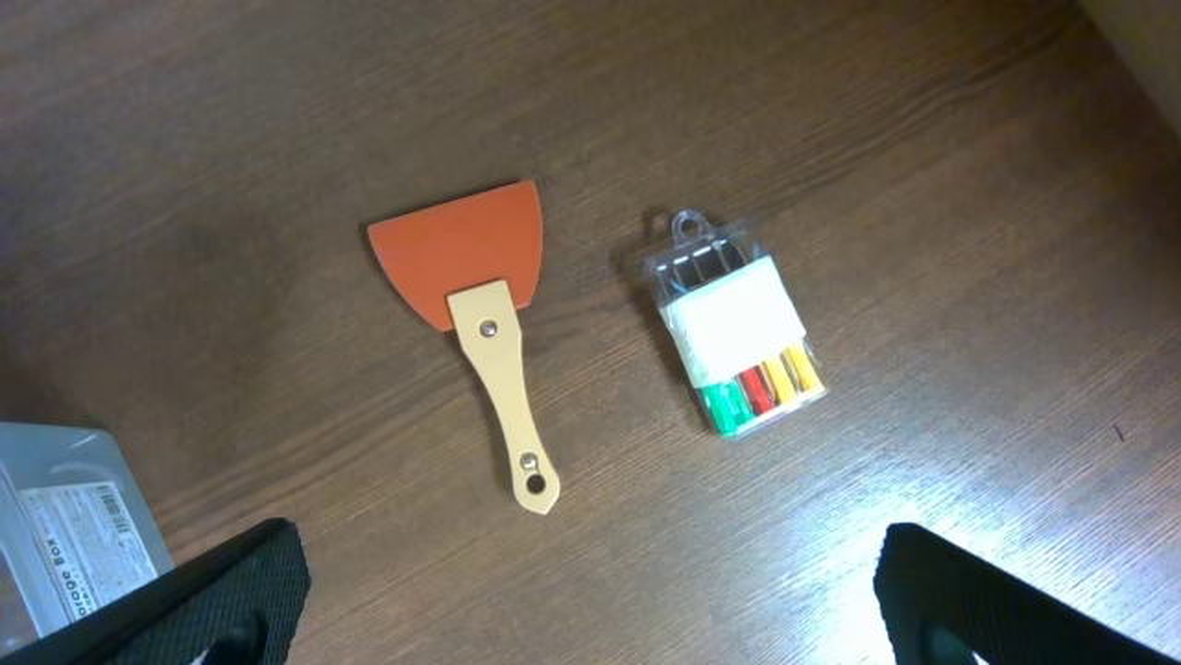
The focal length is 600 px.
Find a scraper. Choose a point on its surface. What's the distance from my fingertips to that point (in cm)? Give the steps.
Where the fingertips would meet: pixel (583, 550), depth ≈ 9.5 cm
Scraper: pixel (456, 250), depth ≈ 34.1 cm
Ahead = object depth - fingertip depth = 34.1 - 9.5 = 24.6 cm
Right of the fingertips ≈ -7.3 cm
Down from the fingertips ≈ -8.1 cm
Straight-line distance = √(ahead² + right² + down²) = √(24.6² + (-7.3)² + (-8.1)²) = 26.9 cm
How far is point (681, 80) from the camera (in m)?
0.38
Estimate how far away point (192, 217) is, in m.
0.35
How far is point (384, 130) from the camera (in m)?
0.36
